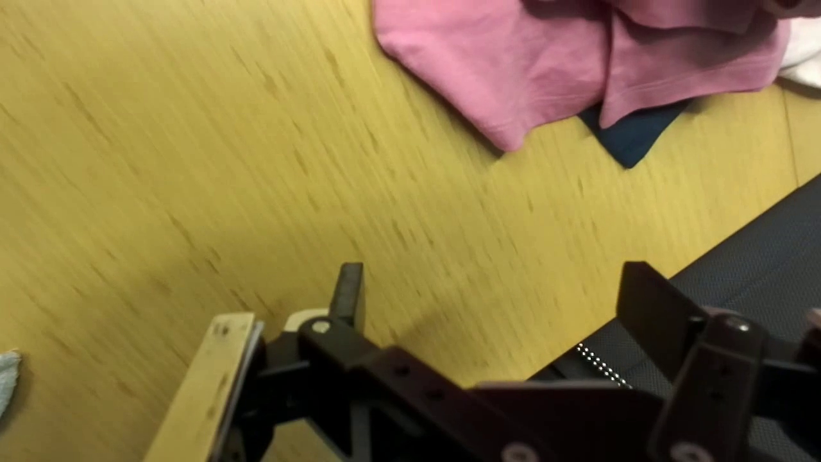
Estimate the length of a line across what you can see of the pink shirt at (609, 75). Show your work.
Physical size ~ 18.5 cm
Edge pixels: (417, 75), (775, 75)
Apparent size = 775 - 417 = 358 px
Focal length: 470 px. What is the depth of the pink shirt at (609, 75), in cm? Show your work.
Distance from the camera = focal length * physical size / apparent size = 470 * 18.5 / 358 = 24.3 cm
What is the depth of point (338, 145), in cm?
23.6
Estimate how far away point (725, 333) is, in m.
0.112
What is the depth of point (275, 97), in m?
0.220
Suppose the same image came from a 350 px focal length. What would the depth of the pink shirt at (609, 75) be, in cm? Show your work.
Distance from the camera = focal length * physical size / apparent size = 350 * 18.5 / 358 = 18.1 cm
